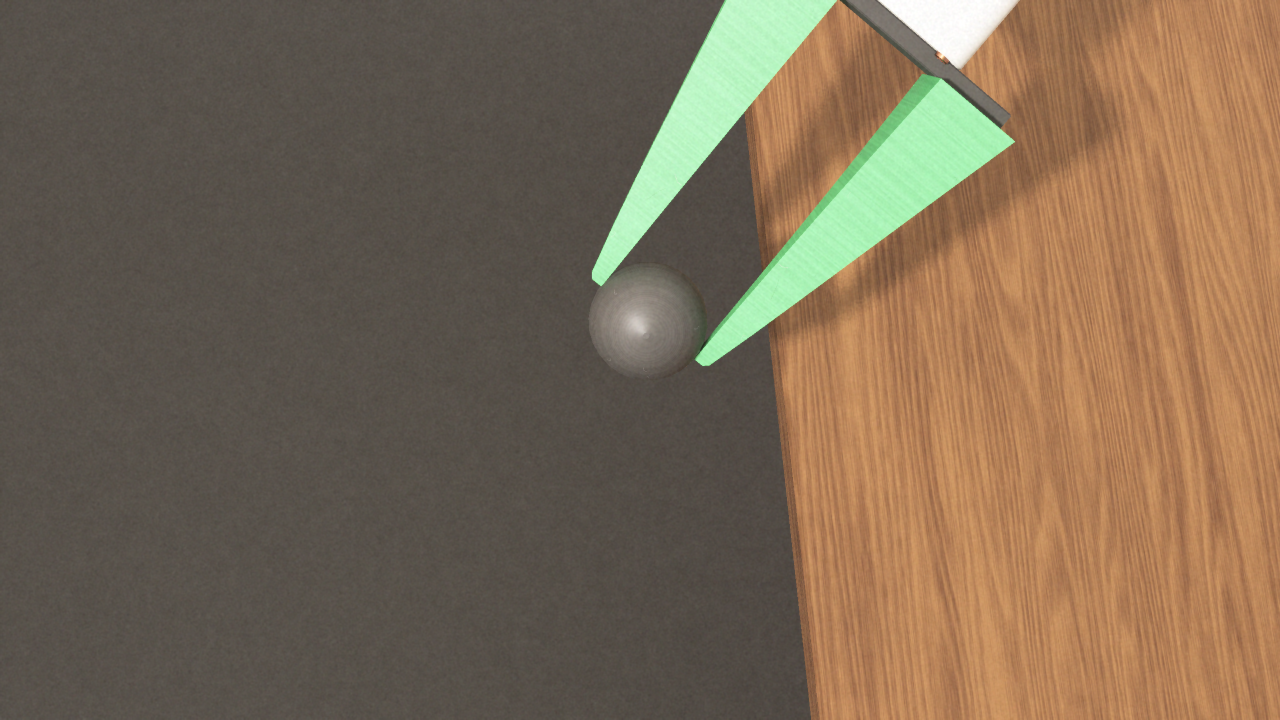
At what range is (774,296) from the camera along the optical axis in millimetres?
418

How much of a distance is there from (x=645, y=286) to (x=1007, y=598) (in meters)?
0.243

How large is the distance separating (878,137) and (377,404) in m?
0.852

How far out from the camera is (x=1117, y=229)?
0.582m

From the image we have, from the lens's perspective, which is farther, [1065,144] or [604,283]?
[1065,144]

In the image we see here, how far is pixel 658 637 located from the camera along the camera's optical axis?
1.150 metres

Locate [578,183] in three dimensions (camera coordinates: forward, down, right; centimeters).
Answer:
(123.7, -17.2, -6.0)

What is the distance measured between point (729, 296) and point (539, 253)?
18.7cm

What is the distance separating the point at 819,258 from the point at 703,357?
5.1cm

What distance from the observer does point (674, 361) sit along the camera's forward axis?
41.4 centimetres

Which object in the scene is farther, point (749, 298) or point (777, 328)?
point (777, 328)

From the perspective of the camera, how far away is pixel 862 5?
38.9 cm

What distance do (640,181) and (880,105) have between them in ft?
0.732

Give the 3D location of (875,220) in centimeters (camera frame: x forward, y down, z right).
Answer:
(40.6, -4.5, 7.5)

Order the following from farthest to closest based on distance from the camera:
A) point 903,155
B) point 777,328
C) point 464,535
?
point 464,535 > point 777,328 > point 903,155

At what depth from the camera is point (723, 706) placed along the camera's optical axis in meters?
1.139

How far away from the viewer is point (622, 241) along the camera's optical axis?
0.416m

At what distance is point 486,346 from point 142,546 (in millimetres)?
361

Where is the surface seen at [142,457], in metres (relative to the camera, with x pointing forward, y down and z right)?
(1.177, 0.090, -0.460)

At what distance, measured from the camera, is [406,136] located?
1244 millimetres

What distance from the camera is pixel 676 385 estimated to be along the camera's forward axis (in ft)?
3.929

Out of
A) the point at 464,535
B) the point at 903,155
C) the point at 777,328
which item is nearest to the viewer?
the point at 903,155

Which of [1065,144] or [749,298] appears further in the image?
[1065,144]
